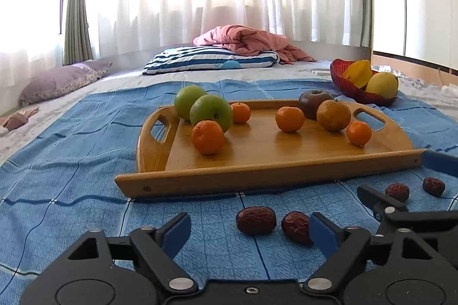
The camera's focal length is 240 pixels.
| gripper opening for the small orange @ x=208, y=136 | 3.8 centimetres |
| distant one of the red bowl @ x=347, y=88, the striped pillow @ x=187, y=58 | the striped pillow |
| Euclidean the small orange @ x=208, y=136–the blue blanket @ x=58, y=189 | 20.5 centimetres |
| deeper object, the dull orange fruit @ x=359, y=132 vs the blue blanket @ x=58, y=189 | the dull orange fruit |
| 3D dist the striped pillow @ x=187, y=58 to the red bowl @ x=347, y=88 | 85.8 centimetres |
